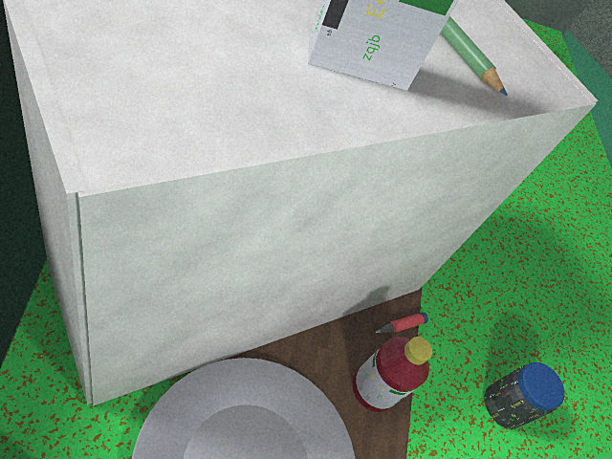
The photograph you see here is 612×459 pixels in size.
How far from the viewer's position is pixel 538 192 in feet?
3.605

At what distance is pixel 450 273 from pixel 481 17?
446 mm

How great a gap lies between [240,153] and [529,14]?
4.694ft

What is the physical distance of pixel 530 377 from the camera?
2.345ft

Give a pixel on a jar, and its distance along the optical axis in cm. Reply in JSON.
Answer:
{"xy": [524, 395], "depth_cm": 70.9}

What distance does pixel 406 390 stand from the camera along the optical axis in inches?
25.93

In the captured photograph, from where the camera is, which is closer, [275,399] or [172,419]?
[172,419]

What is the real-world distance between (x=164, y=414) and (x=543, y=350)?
1.968 ft

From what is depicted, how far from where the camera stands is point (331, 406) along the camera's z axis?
2.276ft

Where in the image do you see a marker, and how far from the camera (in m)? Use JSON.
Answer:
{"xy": [404, 323], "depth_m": 0.800}

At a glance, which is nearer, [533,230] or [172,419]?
[172,419]

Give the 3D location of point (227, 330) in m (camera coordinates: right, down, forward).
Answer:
(-0.091, 0.116, 0.620)

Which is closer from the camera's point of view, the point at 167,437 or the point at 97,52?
the point at 97,52

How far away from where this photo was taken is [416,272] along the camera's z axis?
2.536 ft

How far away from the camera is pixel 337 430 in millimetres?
680

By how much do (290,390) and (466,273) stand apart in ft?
1.285

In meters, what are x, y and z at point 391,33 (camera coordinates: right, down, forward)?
(0.067, -0.154, 0.424)

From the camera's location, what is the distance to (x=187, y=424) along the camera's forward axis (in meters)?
0.641

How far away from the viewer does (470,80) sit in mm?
508
